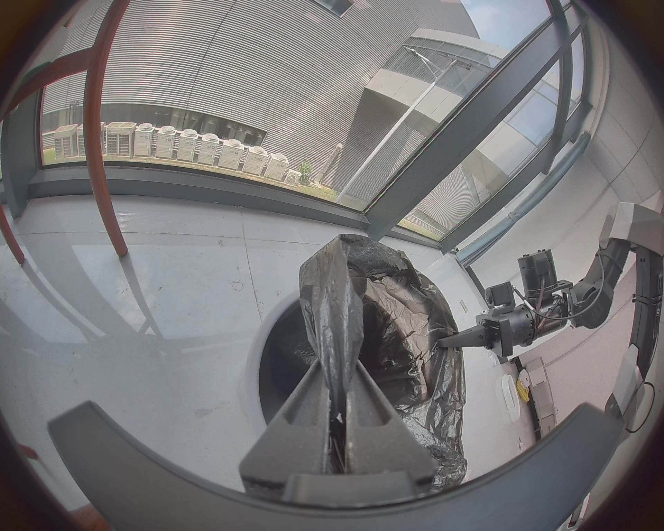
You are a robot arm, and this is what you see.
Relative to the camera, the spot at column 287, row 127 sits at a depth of 44.8 centimetres.
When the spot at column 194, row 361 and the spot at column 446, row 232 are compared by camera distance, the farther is the spot at column 446, row 232.
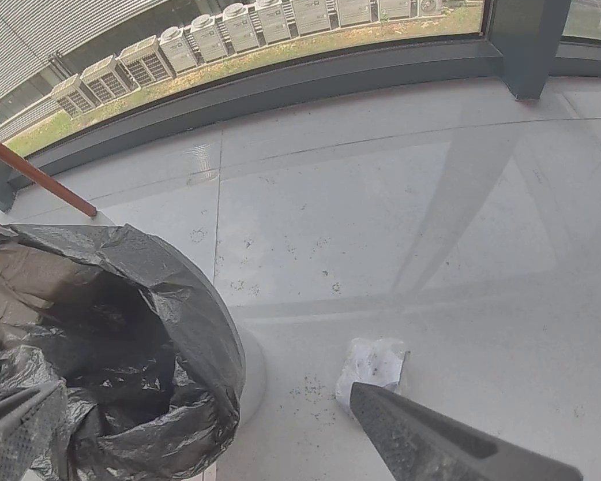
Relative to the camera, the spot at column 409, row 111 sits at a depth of 57.3 centimetres.
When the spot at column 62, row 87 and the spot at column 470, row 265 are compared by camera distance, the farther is the spot at column 62, row 87.
